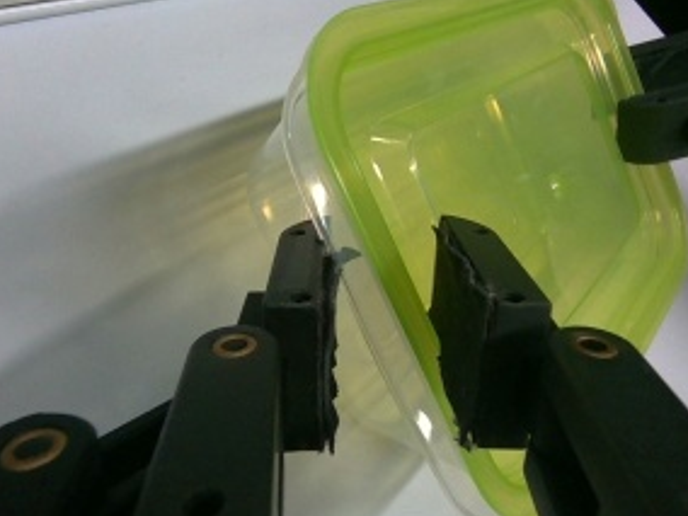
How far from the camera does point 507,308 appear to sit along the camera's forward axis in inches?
2.80

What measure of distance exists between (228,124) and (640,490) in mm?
149

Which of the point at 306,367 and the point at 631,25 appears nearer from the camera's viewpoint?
the point at 306,367

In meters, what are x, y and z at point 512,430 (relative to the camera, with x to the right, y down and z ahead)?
(0.025, 0.026, 0.079)

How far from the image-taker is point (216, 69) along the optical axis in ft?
0.569

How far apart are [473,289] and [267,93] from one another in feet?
0.419

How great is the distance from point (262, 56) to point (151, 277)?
0.312ft

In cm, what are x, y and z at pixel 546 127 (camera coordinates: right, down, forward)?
(6.9, -4.5, 18.0)

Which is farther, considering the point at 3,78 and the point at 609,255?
the point at 609,255

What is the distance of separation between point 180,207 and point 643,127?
14.9 cm

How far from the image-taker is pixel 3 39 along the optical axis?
0.459 ft

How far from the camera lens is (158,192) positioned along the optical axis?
0.145m

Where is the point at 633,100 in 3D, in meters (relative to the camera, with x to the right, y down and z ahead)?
(0.096, -0.052, 0.174)

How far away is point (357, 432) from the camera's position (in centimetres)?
14.5

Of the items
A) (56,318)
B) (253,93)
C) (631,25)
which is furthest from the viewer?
(631,25)

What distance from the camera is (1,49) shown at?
0.455 ft

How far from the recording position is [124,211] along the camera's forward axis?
0.138 m

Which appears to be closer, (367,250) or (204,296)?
(367,250)

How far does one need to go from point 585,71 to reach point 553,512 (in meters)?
0.165

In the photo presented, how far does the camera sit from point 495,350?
7.4cm

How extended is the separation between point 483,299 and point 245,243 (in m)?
0.092

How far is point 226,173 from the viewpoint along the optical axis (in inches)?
6.25

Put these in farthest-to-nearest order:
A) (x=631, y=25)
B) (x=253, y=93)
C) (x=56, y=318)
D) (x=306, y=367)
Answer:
(x=631, y=25) > (x=253, y=93) > (x=56, y=318) > (x=306, y=367)
